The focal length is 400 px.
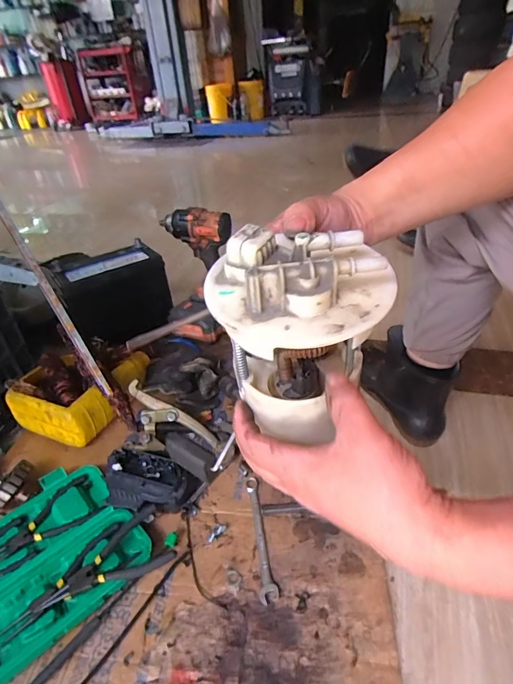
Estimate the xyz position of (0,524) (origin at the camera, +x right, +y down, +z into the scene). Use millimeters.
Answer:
(-374, 267, 583)

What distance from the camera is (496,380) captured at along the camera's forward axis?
2.630 ft

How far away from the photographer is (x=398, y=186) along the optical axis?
0.352m

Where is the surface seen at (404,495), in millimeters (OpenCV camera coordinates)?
(81, 85, 220)

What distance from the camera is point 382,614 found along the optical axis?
47.2 cm

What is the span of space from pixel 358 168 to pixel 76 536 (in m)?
1.089

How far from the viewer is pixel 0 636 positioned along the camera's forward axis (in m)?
0.472

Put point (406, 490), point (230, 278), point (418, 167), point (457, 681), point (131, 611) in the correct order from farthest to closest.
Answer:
point (131, 611)
point (457, 681)
point (418, 167)
point (230, 278)
point (406, 490)

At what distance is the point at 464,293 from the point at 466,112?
0.748ft

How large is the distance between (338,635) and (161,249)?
1.406 m

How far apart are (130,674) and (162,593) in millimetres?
84

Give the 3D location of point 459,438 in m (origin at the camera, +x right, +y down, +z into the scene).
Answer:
(0.345, 0.165, 0.679)

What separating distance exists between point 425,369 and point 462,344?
0.069 metres

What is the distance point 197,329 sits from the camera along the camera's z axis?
985 millimetres

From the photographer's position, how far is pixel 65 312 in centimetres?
63.7

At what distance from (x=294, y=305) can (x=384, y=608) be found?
44.1 cm

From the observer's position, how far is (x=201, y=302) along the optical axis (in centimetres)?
103.3

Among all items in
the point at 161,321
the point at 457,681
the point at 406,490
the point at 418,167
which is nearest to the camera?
the point at 406,490

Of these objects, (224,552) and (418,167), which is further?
(224,552)

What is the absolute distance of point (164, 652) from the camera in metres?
0.460

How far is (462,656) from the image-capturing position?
0.442 metres

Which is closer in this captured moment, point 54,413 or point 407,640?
point 407,640
